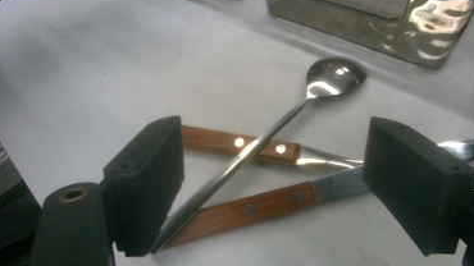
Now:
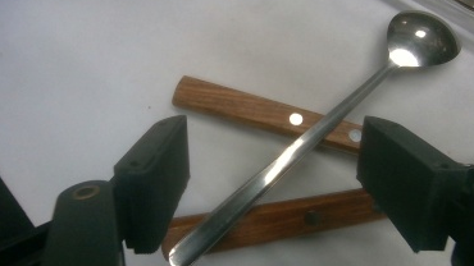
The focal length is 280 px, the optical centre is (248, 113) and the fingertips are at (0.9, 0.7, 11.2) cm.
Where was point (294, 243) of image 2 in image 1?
[241, 235]
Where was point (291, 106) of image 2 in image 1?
[237, 134]
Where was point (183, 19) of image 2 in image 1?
[168, 85]
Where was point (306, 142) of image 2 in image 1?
[245, 157]
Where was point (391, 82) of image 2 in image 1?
[315, 109]
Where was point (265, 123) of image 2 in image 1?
[218, 148]
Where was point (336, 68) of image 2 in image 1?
[273, 104]
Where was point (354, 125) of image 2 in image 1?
[279, 142]
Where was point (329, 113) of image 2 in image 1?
[263, 134]
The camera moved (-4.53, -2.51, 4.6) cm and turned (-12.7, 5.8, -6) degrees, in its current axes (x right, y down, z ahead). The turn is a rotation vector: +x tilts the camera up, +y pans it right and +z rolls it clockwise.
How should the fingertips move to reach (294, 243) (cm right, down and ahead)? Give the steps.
Match in image 1: (241, 235)
Lens distortion: small
Corrected for the turn = (241, 235) rotated by (12.7, -5.8, 6) degrees = (205, 165)
Disparity in x = 205 - 294 = -89 px
Pixels from centre = 205 - 248 = -43 px
Depth = (focal length × move right - pixels from centre × move ahead) / disparity = (280 × (-4.53) - (-43) × 4.6) / (-89) = (-1268.4 - (-197.8)) / (-89) = -1070.6 / (-89) = 12.0 cm
Right of the camera = (x - centre x) × depth / focal length = (294 - 248) × 12.0 / 280 = 2.0 cm
Down from the camera = (y - centre y) × depth / focal length = (243 - 113) × 12.0 / 280 = 5.6 cm
Offset = (right, down, depth) - fingertips = (2.0, 5.6, 12.0) - (0.9, 0.7, 11.2) = (1.1, 4.9, 0.8) cm
Would the fingertips close on that exact spot? no
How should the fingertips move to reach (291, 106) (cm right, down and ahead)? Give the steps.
Match in image 1: (237, 134)
Lens distortion: small
Corrected for the turn = (237, 134) rotated by (12.7, -5.8, 6) degrees = (209, 69)
Disparity in x = 209 - 291 = -82 px
Pixels from centre = 209 - 248 = -39 px
Depth = (focal length × move right - pixels from centre × move ahead) / disparity = (280 × (-4.53) - (-39) × 4.6) / (-82) = (-1268.4 - (-179.4)) / (-82) = -1089 / (-82) = 13.3 cm
Right of the camera = (x - centre x) × depth / focal length = (291 - 248) × 13.3 / 280 = 2.0 cm
Down from the camera = (y - centre y) × depth / focal length = (106 - 113) × 13.3 / 280 = -0.3 cm
Offset = (right, down, depth) - fingertips = (2.0, -0.3, 13.3) - (0.9, 0.7, 11.2) = (1.1, -1.0, 2.1) cm
Would the fingertips close on that exact spot? no
